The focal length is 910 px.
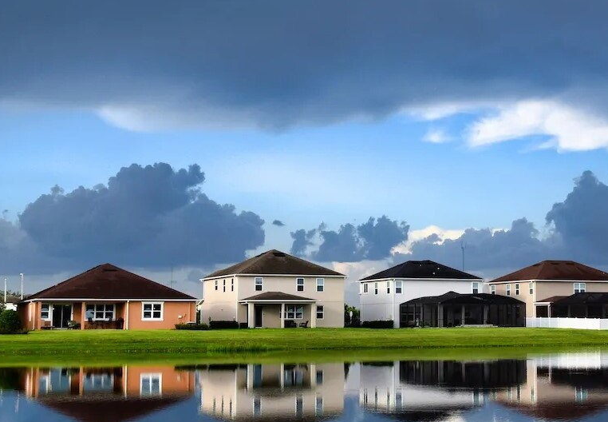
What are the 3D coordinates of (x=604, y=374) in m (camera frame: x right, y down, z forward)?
(13.28, 7.23, 39.10)

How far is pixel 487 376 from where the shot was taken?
3870 cm

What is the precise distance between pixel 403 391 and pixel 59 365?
21.2m

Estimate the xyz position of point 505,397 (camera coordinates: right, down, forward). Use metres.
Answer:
(6.80, 6.30, 30.12)

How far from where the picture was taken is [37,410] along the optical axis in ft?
92.1

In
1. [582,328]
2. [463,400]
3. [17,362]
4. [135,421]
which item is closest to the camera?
[135,421]

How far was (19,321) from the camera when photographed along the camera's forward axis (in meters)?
69.5

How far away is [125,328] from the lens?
256ft

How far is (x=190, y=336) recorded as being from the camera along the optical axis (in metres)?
62.7

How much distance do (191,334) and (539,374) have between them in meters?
31.0

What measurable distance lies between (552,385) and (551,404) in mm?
6511

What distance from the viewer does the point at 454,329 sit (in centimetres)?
7554

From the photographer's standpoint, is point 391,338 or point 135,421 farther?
point 391,338

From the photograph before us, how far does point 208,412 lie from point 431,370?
721 inches

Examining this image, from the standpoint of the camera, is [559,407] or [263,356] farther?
[263,356]

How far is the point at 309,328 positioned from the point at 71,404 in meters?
45.0

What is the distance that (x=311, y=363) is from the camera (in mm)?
47258

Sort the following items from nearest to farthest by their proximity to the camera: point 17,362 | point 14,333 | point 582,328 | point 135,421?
point 135,421 → point 17,362 → point 14,333 → point 582,328

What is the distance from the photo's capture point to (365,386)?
34.7 meters

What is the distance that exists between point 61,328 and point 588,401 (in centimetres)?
5734

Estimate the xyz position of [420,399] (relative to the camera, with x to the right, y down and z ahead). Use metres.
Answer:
(3.94, 6.35, 30.32)

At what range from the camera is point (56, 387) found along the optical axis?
117ft
